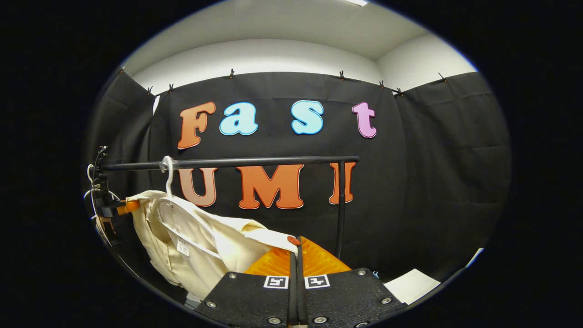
Prompt: Depth order question: does the black rail located at (228, 162) come after point (297, 219) going away from the camera? (yes/no)
Response: no

Prompt: Which object lies further away from the lens, point (299, 182) or point (226, 163)?
Response: point (299, 182)

Prompt: What's the z-distance of point (298, 101) from the camera in centimeters?
Response: 84.0 centimetres

Prompt: How far does point (223, 114) lie from the point of view of this shot in centimeters?
Response: 78.9 centimetres

Prompt: From where this photo was taken, how far away is point (222, 66) in centimeters?
Response: 88.6 centimetres

Prompt: How much distance lies between the black rail located at (228, 162) and point (297, 219), point to point in centimeters?
Response: 67.1 centimetres

Prompt: How much is the distance from point (298, 101) to point (226, 163) in centimeters?
Response: 76.2 centimetres

